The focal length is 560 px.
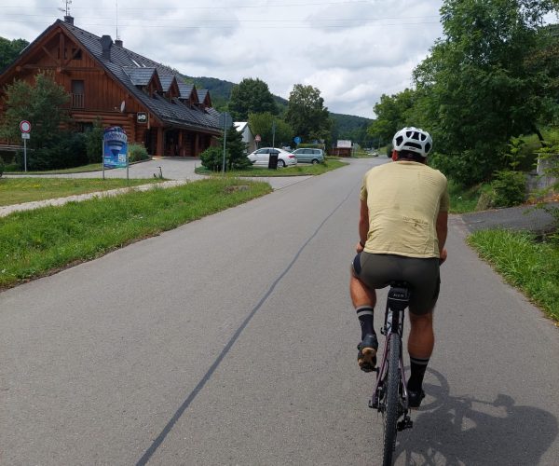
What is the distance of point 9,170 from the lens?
35.2 m

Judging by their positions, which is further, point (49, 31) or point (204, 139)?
point (204, 139)

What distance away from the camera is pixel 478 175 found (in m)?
18.5

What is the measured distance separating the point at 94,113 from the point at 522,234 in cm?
3661

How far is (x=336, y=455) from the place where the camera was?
321 cm

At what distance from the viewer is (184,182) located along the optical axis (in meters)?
22.7

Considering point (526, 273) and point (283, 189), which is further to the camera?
point (283, 189)

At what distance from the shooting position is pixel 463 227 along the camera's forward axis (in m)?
13.4

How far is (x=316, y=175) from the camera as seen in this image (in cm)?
3519

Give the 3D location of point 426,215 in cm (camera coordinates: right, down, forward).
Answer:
(85, -10, 326)

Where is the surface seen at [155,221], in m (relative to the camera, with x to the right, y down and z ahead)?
(-2.68, -0.25, 12.09)

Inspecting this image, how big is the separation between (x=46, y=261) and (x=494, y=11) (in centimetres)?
1525

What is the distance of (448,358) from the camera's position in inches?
187

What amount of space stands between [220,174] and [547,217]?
17.7 m

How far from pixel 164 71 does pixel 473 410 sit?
56.2 m

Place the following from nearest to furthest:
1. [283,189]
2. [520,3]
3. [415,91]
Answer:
[520,3] < [283,189] < [415,91]

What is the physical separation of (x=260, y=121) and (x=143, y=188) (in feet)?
177

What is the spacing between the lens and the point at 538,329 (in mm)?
5750

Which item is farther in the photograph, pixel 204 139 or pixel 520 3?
pixel 204 139

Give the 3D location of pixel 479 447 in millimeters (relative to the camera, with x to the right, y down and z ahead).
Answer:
(1191, 1280, 3348)

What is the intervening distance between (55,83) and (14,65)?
196 inches

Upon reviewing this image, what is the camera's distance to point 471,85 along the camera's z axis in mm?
17469

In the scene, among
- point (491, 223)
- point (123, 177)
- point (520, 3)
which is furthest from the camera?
point (123, 177)
